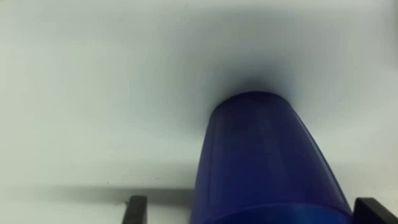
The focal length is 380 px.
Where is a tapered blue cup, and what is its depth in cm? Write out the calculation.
Pixel: (262, 177)
Edges: (195, 182), (351, 209)
Span in the image = √((351 − 195)² + (209 − 182)²) = 158 px
Actual span ≈ 6.9 cm
Distance from the camera = focal length × actual span ÷ span in the image = 380 × 6.9 ÷ 158 = 16.6 cm
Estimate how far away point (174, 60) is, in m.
0.194
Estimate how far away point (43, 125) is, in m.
0.236
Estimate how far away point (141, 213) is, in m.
0.139
